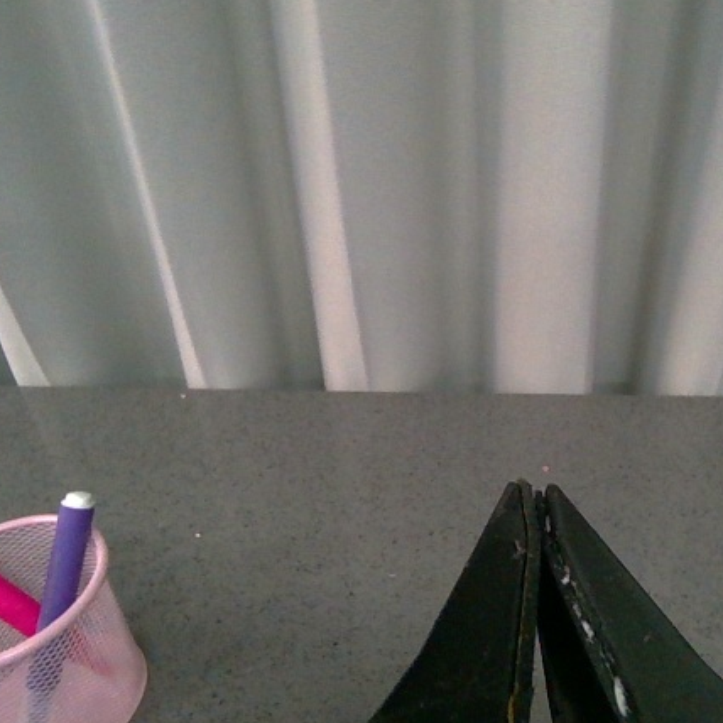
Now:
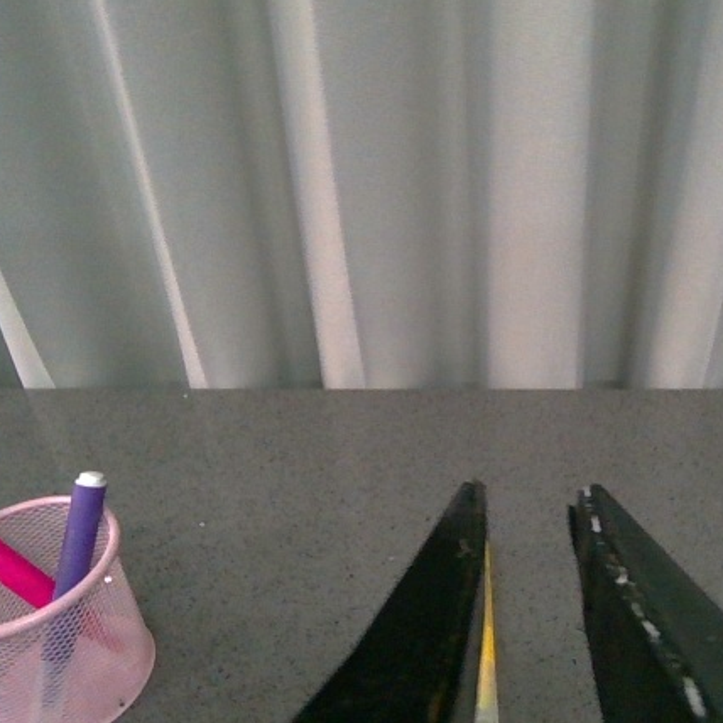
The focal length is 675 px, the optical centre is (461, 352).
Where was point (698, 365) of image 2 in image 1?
[712, 371]
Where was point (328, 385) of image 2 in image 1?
[330, 387]
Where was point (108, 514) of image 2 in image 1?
[97, 535]
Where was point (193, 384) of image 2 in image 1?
[191, 383]
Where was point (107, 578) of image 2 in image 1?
[95, 601]
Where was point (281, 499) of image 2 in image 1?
[279, 509]
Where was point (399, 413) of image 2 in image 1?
[402, 417]
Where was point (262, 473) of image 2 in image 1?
[260, 481]
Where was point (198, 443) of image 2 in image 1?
[195, 447]
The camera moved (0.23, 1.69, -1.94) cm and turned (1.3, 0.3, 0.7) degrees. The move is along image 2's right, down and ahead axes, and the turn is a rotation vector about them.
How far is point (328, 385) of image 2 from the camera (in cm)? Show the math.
In image 1: (330, 387)
Lens distortion: small
With the camera's turn undone = (330, 387) rotated by (-1.3, -0.3, -0.7) degrees = (327, 404)
Disparity in y = 404 - 385 = 19 px
Pixels from centre = 404 - 352 = 52 px
Depth = (focal length * move down - pixels from centre * move ahead) / disparity = (675 * 1.69 - 52 * (-1.94)) / 19 = (1140.75 - (-100.88)) / 19 = 1241.63 / 19 = 65.3 cm
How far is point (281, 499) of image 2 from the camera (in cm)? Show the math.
In image 1: (279, 509)
Lens distortion: small
With the camera's turn undone = (279, 509) rotated by (-1.3, -0.3, -0.7) degrees = (276, 528)
Disparity in y = 528 - 499 = 29 px
Pixels from centre = 528 - 352 = 176 px
Depth = (focal length * move down - pixels from centre * move ahead) / disparity = (675 * 1.69 - 176 * (-1.94)) / 29 = (1140.75 - (-341.44)) / 29 = 1482.19 / 29 = 51.1 cm
